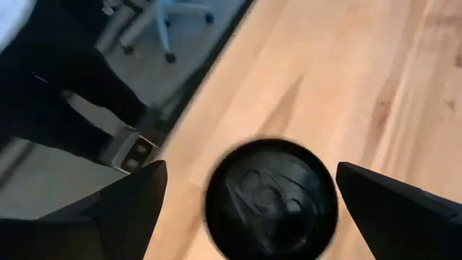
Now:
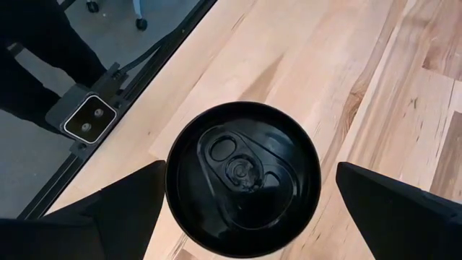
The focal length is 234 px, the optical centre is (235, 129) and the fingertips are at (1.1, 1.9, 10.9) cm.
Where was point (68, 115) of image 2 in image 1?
[117, 153]
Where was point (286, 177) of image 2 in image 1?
[306, 201]
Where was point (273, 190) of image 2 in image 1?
[295, 214]
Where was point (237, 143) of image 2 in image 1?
[261, 175]
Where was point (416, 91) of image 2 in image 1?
[450, 92]
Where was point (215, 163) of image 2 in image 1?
[245, 192]
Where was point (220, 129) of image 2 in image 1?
[247, 162]
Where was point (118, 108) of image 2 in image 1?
[158, 142]
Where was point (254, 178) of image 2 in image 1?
[278, 205]
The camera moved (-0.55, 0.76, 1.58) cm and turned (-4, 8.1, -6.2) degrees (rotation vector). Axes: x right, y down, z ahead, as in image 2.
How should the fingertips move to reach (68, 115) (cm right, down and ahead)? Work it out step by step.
Match in image 1: (117, 153)
Lens distortion: small
Corrected for the turn = (117, 153) rotated by (4, -8.1, 6.2) degrees = (71, 122)
Shift in y = 122 - 115 = 7 px, too small to triangulate
Depth by eye ≈ 21.5 cm
Right of the camera ≈ -15.5 cm
Down from the camera ≈ -1.4 cm
Offset = (right, down, depth) - fingertips = (-15.5, -1.4, 21.5) - (1.1, 1.9, 10.9) = (-16.6, -3.3, 10.6) cm
Between the fingers? no
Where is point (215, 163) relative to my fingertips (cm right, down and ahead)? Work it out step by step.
Match in image 1: (245, 192)
Lens distortion: small
Corrected for the turn = (245, 192) rotated by (4, -8.1, 6.2) degrees = (206, 174)
Shift in y = 174 - 163 = 11 px
Pixels from centre = 174 - 129 = 45 px
Depth = (focal length · move down - pixels from centre · move ahead) / shift = (234 · 0.76 - 45 · 1.58) / 11 = (177.84 - 71.1) / 11 = 106.74 / 11 = 9.7 cm
Right of the camera = (x - centre x) · depth / focal length = (215 - 235) · 9.7 / 234 = -0.8 cm
Down from the camera = (y - centre y) · depth / focal length = (163 - 129) · 9.7 / 234 = 1.4 cm
Offset = (right, down, depth) - fingertips = (-0.8, 1.4, 9.7) - (1.1, 1.9, 10.9) = (-1.9, -0.5, -1.2) cm
Between the fingers? yes
